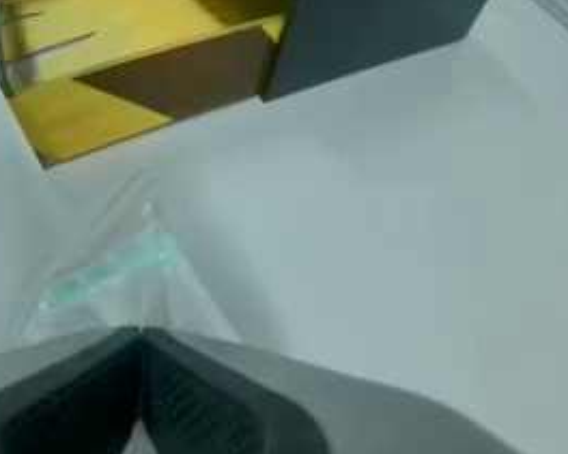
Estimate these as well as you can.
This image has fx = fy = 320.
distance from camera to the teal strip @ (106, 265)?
12.2 centimetres.
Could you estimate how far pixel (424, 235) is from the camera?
16.9 centimetres.
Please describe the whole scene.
The view looks down on a smooth, pale surface, with dark gripper fingers along the bottom edge. Just beyond them is a crinkled, see-through bag with a teal band. At the top is a box-like object in yellow, brown and dark grey, partly out of view.
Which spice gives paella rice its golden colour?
Saffron
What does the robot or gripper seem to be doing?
It seems to be reaching for or handling the clear plastic bag, though it's hard to be sure.
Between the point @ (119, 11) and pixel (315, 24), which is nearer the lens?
Pixel (315, 24).
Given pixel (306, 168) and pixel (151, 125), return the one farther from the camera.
Pixel (306, 168).
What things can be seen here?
A clear plastic bag with a teal strip, a yellow, brown and dark grey box-like object, dark gripper fingers and a pale surface.
